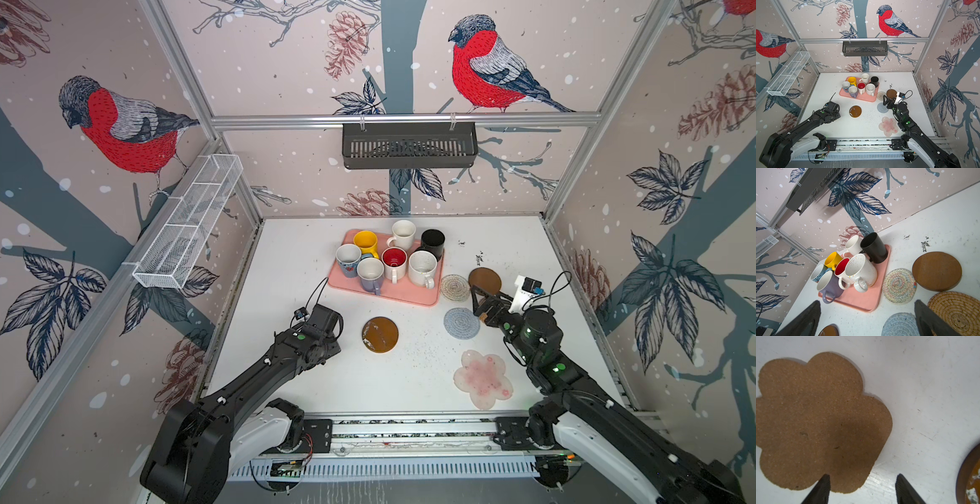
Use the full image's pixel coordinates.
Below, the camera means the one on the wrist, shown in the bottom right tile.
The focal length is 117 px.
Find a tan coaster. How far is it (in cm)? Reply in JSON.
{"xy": [813, 419], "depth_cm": 10.1}
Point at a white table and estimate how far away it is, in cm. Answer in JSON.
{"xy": [948, 374], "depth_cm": 12.2}
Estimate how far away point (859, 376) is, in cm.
10.2
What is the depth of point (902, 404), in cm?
11.8
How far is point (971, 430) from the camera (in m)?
0.131
